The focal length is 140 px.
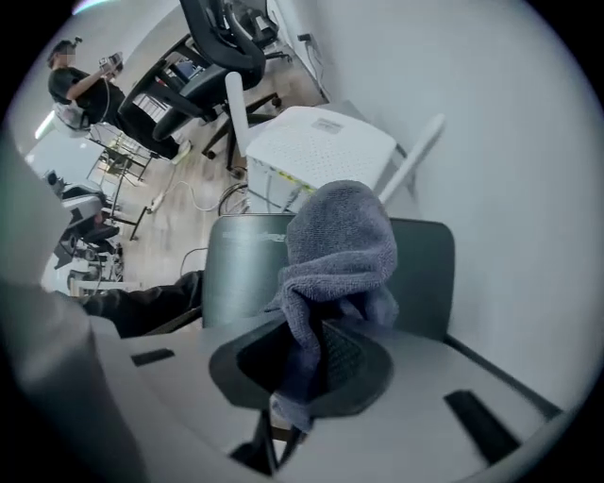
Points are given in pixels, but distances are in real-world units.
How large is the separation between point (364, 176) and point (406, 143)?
15.1 cm

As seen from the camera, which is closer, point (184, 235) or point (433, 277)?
point (433, 277)

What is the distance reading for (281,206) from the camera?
7.01 inches

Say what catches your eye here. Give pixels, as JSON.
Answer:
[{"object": "cloth", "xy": [342, 236]}]

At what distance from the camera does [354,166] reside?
0.456 ft

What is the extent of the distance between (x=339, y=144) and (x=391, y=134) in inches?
6.70

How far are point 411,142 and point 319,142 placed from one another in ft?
0.515

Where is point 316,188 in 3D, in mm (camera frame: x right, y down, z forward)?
(12, -55, 145)

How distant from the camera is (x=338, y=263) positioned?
3.49 inches

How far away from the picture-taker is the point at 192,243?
739 mm

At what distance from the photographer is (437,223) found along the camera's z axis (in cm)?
10.3

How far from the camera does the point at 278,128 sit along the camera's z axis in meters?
0.169

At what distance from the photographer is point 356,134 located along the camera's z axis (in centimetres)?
14.5

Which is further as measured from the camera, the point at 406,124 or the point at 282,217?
the point at 406,124

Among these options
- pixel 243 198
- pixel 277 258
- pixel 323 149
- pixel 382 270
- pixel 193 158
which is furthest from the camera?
pixel 193 158

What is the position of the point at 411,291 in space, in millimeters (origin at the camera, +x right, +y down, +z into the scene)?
(87, 41, 97)

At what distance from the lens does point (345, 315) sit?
3.49 inches

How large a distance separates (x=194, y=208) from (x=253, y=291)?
3.223 feet
